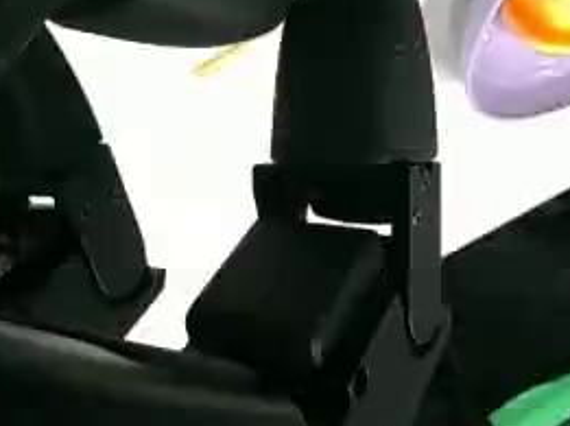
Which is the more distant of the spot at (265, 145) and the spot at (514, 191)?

The spot at (514, 191).

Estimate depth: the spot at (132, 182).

Approx. 34.7 centimetres.

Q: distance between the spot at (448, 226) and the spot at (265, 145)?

Approx. 24.6 centimetres.

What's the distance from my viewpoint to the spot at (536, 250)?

Approx. 100.1 centimetres.

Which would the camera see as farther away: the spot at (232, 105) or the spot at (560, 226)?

The spot at (560, 226).

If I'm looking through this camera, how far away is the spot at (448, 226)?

Approx. 58.9 centimetres.

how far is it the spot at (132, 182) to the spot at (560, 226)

Approx. 77.5 centimetres.

